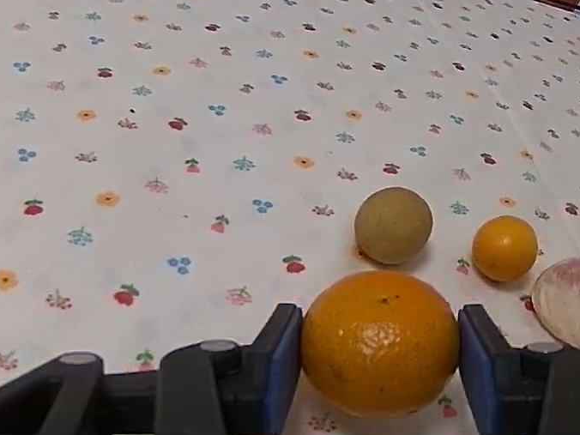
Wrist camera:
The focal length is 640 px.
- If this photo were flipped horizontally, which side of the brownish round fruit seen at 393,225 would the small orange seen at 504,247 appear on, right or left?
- left
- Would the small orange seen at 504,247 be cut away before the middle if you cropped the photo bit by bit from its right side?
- yes
